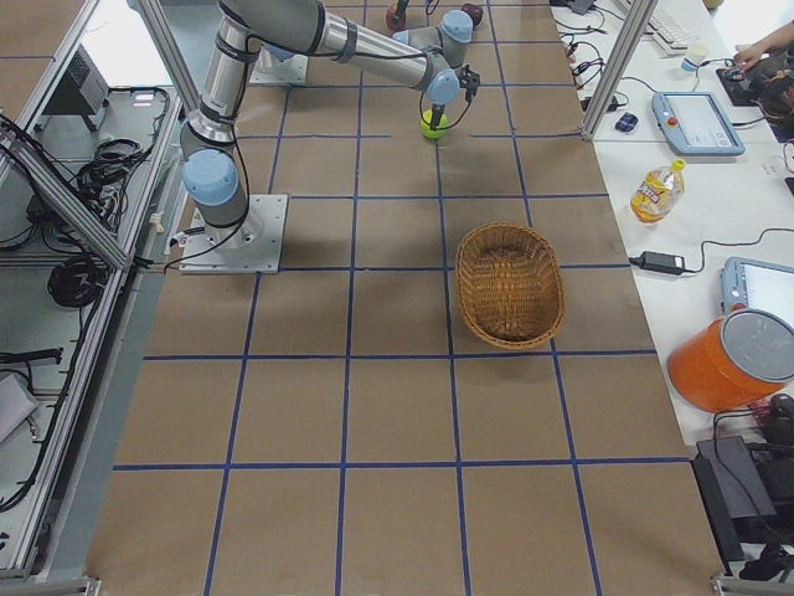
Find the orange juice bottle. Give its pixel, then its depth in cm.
(658, 193), 126.2 cm
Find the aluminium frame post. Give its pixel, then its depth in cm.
(617, 75), 121.3 cm
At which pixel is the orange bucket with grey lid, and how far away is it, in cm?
(733, 361), 91.8 cm
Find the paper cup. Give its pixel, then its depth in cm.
(697, 54), 162.7 cm
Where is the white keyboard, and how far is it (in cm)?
(664, 30), 175.7 cm
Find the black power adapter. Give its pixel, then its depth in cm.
(660, 262), 125.5 cm
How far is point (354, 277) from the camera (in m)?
1.169
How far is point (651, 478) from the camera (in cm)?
92.8
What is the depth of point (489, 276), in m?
1.147
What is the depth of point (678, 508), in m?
0.899
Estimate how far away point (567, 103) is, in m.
1.492
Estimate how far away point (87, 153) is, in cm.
229.5
